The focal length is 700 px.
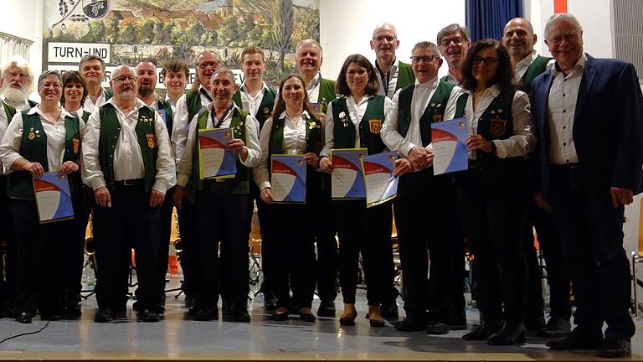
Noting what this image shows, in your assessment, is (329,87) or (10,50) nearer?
(329,87)

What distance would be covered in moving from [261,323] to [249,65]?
1.87 m

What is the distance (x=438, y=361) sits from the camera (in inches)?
115

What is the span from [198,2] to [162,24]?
737mm

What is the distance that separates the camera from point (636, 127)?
3090mm

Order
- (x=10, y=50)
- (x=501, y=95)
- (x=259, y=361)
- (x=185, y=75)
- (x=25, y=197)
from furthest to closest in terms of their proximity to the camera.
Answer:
(x=10, y=50) → (x=185, y=75) → (x=25, y=197) → (x=501, y=95) → (x=259, y=361)

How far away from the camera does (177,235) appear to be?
878cm

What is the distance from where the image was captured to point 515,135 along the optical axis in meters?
3.45

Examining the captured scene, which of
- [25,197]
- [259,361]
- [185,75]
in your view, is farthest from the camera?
[185,75]

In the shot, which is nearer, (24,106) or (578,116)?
(578,116)

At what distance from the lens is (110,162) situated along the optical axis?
4.31 meters

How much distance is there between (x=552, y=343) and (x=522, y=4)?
17.9 feet

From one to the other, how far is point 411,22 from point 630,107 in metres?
7.24

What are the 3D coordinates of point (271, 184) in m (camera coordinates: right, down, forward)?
(-0.31, 0.02, 4.30)

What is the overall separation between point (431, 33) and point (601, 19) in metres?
3.17

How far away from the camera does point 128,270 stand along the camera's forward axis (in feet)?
15.2

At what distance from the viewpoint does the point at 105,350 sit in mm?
3098

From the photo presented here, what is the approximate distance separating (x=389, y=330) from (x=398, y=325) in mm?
62

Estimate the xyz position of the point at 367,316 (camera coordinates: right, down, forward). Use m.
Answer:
(0.28, 0.84, 4.32)

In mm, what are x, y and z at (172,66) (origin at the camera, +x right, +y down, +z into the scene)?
(-1146, -882, 5375)

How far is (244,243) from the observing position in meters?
4.36

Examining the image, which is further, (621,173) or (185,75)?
(185,75)

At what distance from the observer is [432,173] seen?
3.80 m
